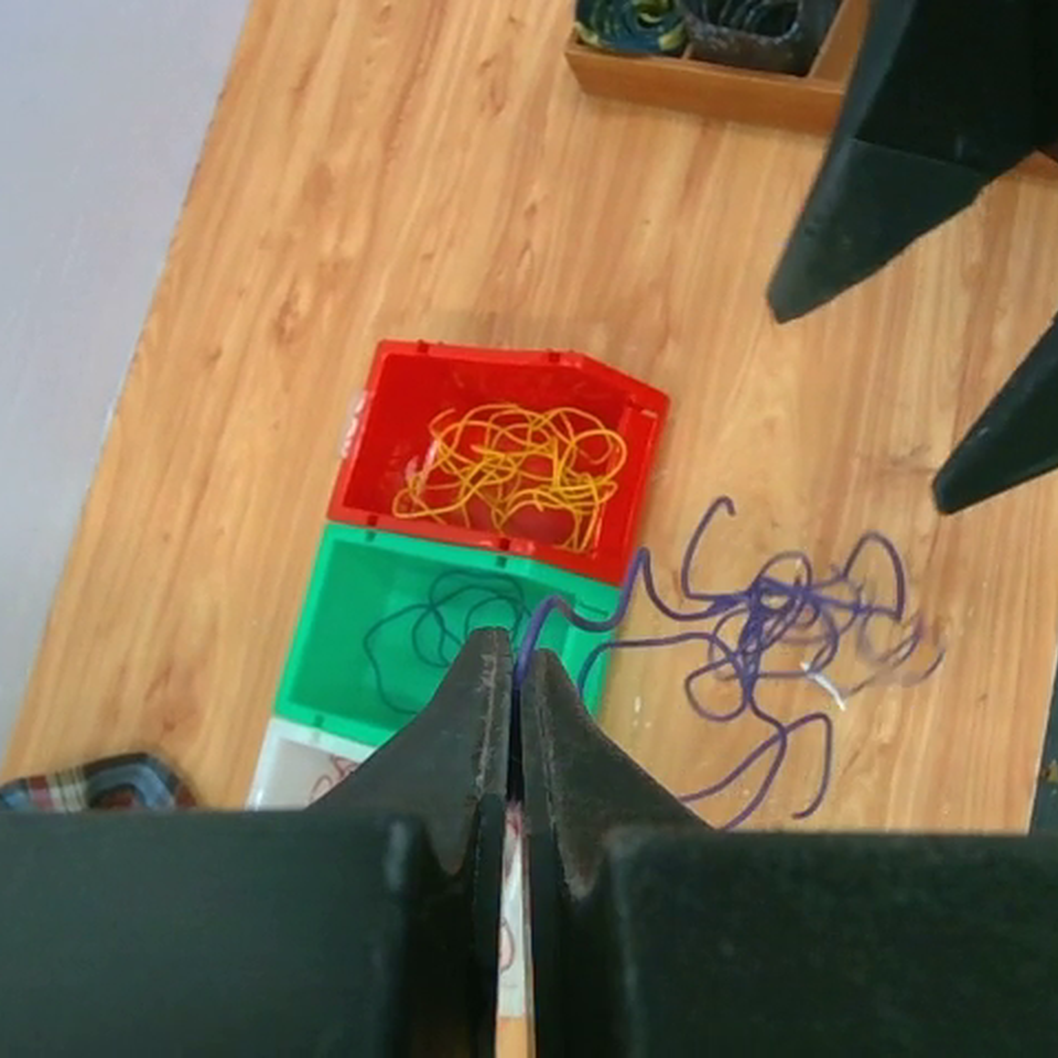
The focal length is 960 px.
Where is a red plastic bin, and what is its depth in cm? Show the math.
Position in the image: (430, 380)
Opposite edges: (354, 414), (646, 480)
Apparent span = √((646 - 354)² + (480 - 414)²) = 299 px
Actual span ≈ 18.5 cm
Depth = focal length · actual span / apparent span = 960 · 18.5 / 299 = 59.4 cm
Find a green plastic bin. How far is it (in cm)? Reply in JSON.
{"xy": [371, 644], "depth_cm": 62.4}
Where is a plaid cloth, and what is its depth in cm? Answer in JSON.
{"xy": [131, 781], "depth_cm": 67.2}
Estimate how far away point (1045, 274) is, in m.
0.532
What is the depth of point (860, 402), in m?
0.555
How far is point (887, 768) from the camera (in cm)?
50.4
